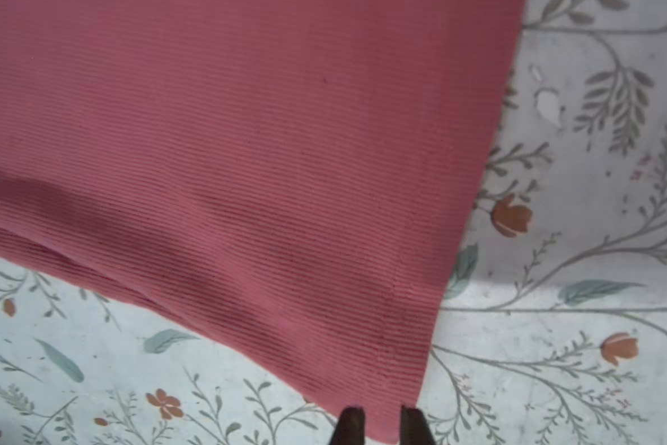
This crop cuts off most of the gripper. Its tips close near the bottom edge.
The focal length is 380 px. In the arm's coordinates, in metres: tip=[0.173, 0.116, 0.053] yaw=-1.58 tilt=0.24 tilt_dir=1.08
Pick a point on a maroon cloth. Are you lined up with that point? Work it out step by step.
Maroon cloth: pixel (174, 90)
Spot straight below the gripper: (409, 325)
Offset right in the picture ≈ -0.077 m
Offset up in the picture ≈ 0.073 m
Picture right, in the arm's axes = (cos(yaw), sin(yaw)) = (cos(-1.58), sin(-1.58)) = (-0.009, -1.000)
Picture up, in the arm's axes = (-sin(yaw), cos(yaw)) = (1.000, -0.009)
Move = offset right * picture right + offset up * picture up = -0.077 * (-0.009, -1.000) + 0.073 * (1.000, -0.009) = (0.074, 0.076) m
New position = tip + move = (0.173, 0.116) + (0.074, 0.076) = (0.247, 0.192) m
Length of the move = sqrt(0.074^2 + 0.076^2) = 0.106 m
Lined up (within 0.02 m)? 0.106 >= 0.02, so no
